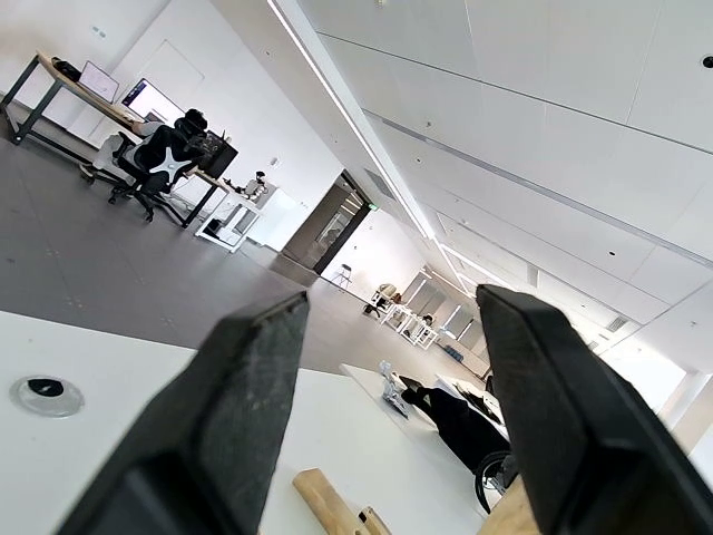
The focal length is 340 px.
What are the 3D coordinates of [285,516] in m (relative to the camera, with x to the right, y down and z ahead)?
(-0.102, 0.259, 0.378)

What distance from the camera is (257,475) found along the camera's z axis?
68 millimetres

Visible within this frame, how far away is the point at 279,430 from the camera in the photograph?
78 millimetres

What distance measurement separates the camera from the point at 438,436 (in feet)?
3.617

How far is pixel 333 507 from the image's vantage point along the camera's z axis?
406 mm

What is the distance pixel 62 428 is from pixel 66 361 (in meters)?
0.097

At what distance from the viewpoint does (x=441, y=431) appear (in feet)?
3.572

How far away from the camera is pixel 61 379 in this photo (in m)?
0.342

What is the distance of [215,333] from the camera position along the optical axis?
0.067 meters

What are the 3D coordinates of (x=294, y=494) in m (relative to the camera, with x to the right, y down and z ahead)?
(-0.102, 0.261, 0.421)

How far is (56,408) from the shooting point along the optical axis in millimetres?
313

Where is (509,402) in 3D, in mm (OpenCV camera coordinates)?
(30, 27, 77)

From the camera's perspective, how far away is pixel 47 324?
1.275 ft
